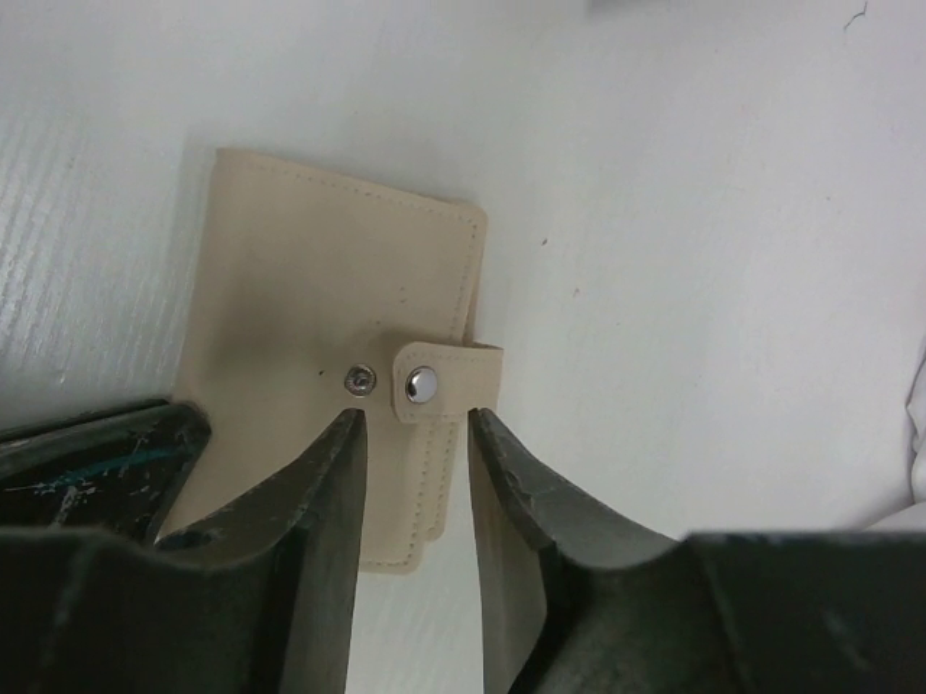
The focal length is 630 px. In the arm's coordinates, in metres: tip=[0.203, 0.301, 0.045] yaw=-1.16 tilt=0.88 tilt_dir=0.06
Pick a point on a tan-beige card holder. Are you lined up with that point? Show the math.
Tan-beige card holder: pixel (337, 271)
Spot straight below the gripper: (389, 406)
Offset right in the picture ≈ -0.013 m
Offset up in the picture ≈ 0.036 m
Picture right, in the arm's axes = (cos(yaw), sin(yaw)) = (cos(-1.16), sin(-1.16)) = (0.399, -0.917)
Picture up, in the arm's axes = (-sin(yaw), cos(yaw)) = (0.917, 0.399)
Move = offset right * picture right + offset up * picture up = -0.013 * (0.399, -0.917) + 0.036 * (0.917, 0.399) = (0.028, 0.026) m
New position = tip + move = (0.203, 0.301) + (0.028, 0.026) = (0.231, 0.327) m
Distance to move = sqrt(0.028^2 + 0.026^2) = 0.038 m
Lined up (within 0.02 m)? 0.038 >= 0.02, so no
